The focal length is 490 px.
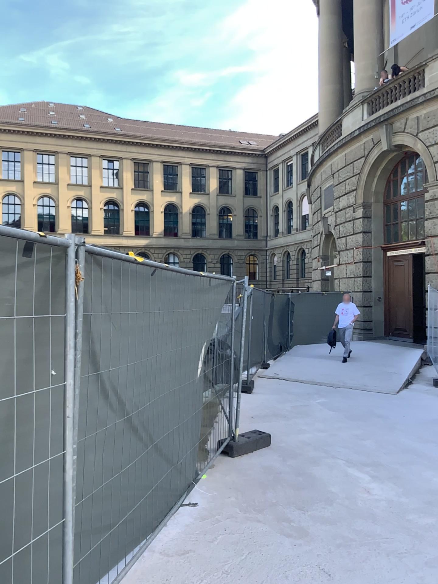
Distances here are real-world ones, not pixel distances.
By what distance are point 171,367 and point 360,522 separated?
1.90 m

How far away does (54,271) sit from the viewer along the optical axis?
7.04 ft

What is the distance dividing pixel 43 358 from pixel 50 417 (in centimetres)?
36

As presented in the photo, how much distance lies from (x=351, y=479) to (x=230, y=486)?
3.89 feet

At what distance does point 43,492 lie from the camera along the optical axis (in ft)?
7.86

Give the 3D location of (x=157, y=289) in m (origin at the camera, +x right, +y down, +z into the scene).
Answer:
(-0.43, 0.03, 3.47)

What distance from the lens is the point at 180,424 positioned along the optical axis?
4254 mm

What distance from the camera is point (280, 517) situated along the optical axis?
12.5 feet

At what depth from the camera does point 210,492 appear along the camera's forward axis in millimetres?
4207

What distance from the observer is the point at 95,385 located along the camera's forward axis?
8.62ft

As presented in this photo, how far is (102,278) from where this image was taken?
2.54 m

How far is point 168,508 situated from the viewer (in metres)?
3.76

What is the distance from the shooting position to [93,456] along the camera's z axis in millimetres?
2842

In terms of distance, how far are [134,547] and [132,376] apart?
3.57 ft

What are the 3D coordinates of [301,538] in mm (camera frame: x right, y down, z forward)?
(597, 1815, 3502)

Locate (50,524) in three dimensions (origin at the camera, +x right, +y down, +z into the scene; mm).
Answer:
(-822, 1170, 2387)
